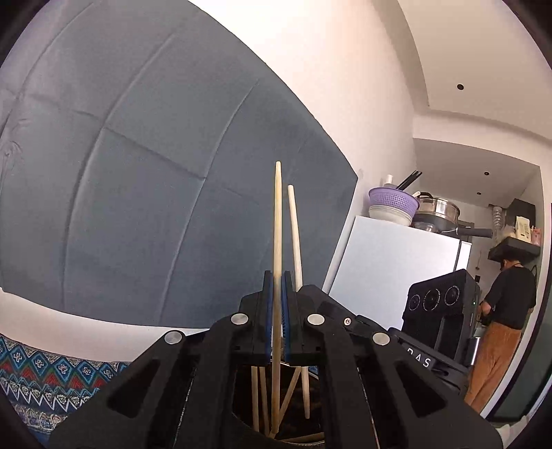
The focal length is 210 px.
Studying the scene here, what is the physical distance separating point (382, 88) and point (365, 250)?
2.967 ft

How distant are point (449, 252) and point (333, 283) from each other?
1.622 feet

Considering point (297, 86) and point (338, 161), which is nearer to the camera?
point (297, 86)

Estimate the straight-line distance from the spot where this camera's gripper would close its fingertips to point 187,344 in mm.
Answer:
74

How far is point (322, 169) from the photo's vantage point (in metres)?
0.618

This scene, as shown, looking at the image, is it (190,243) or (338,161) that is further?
(338,161)

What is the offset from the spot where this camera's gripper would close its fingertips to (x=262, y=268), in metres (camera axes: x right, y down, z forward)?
(-0.031, 0.072, 0.386)

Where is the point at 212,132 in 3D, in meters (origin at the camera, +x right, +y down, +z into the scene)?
(-0.114, -0.168, 0.349)

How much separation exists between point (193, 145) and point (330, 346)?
357 mm

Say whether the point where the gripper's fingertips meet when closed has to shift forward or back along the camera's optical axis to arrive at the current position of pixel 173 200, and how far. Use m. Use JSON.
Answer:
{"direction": "forward", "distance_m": 0.195}

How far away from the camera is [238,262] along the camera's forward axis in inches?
18.00

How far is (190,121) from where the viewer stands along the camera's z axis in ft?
1.028

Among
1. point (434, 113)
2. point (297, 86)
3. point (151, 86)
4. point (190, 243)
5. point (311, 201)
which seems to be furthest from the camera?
point (434, 113)

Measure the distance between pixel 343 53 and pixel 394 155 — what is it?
828mm

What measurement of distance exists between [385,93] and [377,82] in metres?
0.134

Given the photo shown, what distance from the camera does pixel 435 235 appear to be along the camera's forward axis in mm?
632

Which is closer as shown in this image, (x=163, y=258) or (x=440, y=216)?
(x=163, y=258)

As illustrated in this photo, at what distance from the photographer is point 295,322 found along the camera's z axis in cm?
8.0

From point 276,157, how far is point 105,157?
0.358 metres

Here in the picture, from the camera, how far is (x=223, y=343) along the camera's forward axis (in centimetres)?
6.5

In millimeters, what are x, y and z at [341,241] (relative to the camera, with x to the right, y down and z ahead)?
(262, 65, 819)

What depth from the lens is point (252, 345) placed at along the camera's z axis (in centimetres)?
7.0

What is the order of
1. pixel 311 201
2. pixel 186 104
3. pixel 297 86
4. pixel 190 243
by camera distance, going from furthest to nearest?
1. pixel 311 201
2. pixel 297 86
3. pixel 190 243
4. pixel 186 104

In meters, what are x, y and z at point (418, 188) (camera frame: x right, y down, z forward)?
(1.783, -0.451, 2.193)

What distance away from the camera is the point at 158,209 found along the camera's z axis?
309mm

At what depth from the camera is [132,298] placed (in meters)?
0.296

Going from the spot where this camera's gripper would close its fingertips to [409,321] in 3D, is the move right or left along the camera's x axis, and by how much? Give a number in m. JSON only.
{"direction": "right", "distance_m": 0.137}
